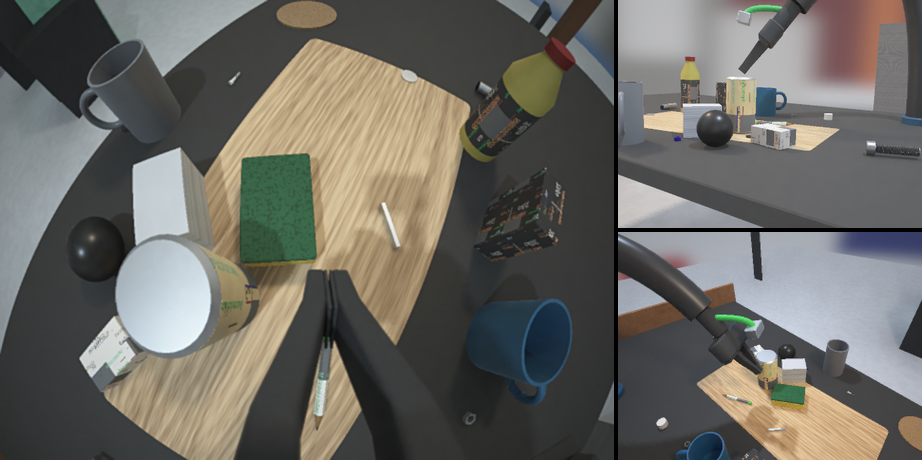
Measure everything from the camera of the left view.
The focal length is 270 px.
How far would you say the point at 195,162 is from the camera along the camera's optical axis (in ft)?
0.888

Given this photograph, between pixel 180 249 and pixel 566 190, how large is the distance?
1.604 ft

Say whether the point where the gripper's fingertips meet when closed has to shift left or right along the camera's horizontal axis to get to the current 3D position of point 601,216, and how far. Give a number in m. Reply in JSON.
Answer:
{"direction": "right", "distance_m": 0.505}

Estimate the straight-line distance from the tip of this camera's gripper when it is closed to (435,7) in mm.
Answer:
596

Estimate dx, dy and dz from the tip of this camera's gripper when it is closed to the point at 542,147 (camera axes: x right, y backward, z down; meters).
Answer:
(0.357, -0.181, -0.153)

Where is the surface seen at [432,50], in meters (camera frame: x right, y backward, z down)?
(0.198, -0.326, -0.284)

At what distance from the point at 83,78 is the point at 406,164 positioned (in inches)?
64.92

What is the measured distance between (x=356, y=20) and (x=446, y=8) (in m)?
0.242

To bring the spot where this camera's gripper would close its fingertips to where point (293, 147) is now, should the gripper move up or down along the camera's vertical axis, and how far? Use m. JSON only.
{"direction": "up", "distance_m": 0.112}

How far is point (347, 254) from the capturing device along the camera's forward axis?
0.247m

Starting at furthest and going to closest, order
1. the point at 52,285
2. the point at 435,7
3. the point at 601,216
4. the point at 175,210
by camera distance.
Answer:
the point at 435,7 > the point at 601,216 > the point at 52,285 > the point at 175,210

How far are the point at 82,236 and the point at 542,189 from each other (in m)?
0.405

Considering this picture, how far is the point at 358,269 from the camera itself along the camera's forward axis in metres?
0.244

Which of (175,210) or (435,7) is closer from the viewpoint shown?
(175,210)

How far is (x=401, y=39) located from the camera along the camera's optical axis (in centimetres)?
32.9

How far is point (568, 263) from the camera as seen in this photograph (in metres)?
0.245

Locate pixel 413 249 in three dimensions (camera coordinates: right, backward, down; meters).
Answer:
(0.105, -0.249, 0.019)

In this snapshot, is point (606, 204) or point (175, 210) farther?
point (606, 204)

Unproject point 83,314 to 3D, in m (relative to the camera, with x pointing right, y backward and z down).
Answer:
(-0.262, -0.226, 0.099)

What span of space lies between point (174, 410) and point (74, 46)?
160.8 cm

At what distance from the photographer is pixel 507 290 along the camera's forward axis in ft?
0.782

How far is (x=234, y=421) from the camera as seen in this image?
20.6 centimetres

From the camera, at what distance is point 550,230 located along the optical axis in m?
0.155

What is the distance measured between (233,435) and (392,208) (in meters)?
0.278

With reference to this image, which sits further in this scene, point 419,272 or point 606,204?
point 606,204

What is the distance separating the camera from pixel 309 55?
1.022 ft

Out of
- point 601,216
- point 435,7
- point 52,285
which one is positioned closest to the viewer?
point 52,285
